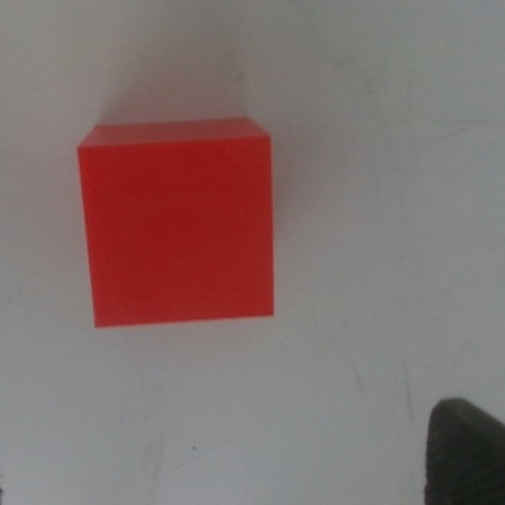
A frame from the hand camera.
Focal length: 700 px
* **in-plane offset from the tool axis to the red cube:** 1 cm to the left; 3 cm up
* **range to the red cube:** 17 cm
